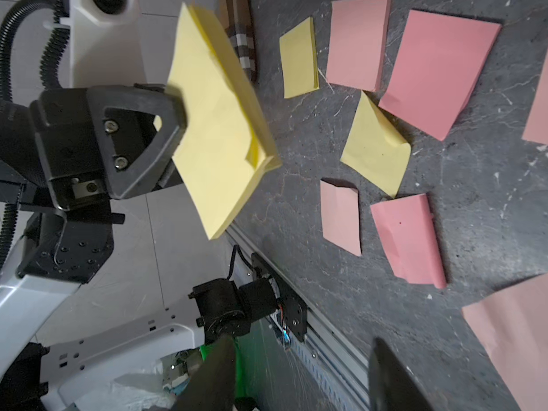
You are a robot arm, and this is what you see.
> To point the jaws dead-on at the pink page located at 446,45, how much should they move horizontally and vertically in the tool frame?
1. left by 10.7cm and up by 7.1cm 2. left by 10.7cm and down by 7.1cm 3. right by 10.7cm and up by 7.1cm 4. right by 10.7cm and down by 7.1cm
3
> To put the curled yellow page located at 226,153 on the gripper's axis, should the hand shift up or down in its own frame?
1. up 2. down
1
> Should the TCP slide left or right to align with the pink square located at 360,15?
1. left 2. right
2
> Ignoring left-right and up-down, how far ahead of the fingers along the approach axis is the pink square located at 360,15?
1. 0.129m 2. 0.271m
2
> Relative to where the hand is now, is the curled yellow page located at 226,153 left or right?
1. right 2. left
2
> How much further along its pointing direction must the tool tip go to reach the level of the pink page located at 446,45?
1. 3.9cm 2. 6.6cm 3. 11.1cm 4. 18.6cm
4
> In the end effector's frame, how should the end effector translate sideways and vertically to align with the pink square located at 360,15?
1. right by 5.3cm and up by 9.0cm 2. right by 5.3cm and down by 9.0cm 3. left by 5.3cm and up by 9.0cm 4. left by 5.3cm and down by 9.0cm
1
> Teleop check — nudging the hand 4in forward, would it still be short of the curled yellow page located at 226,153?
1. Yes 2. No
2
